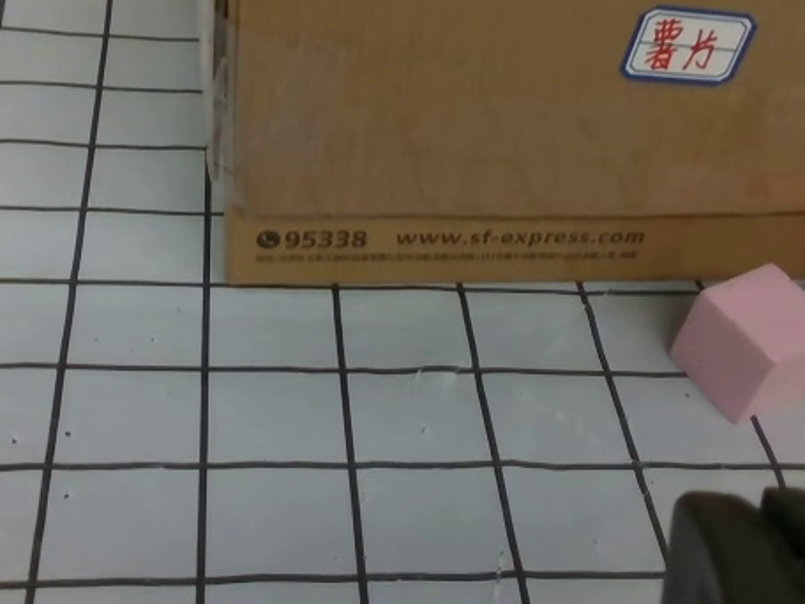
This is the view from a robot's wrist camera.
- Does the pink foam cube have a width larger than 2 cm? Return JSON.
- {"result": true}
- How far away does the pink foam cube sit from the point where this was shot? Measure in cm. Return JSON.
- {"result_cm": 36.0}
